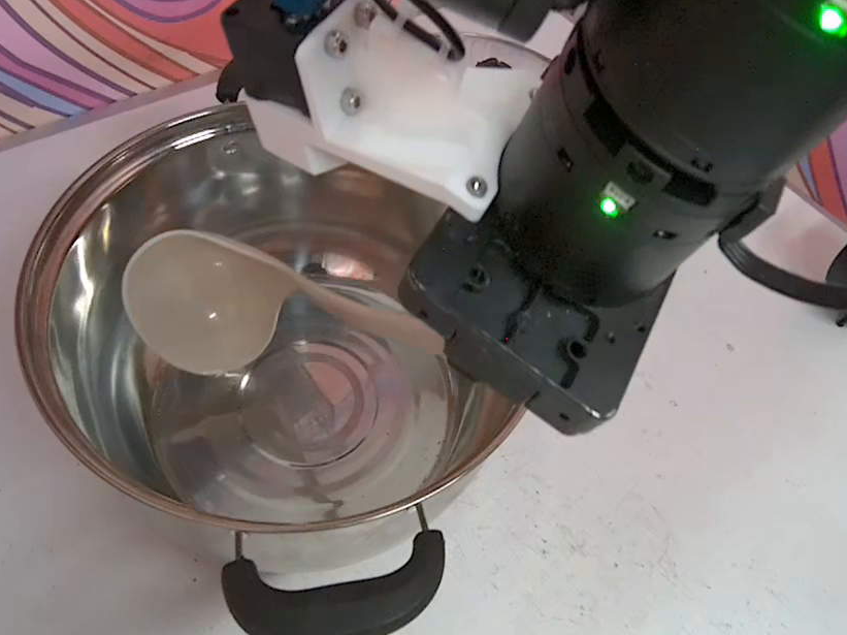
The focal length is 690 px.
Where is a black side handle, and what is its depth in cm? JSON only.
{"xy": [332, 613], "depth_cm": 25.5}
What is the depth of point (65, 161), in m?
0.528
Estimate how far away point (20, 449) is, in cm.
39.3
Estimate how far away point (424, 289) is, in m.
0.181
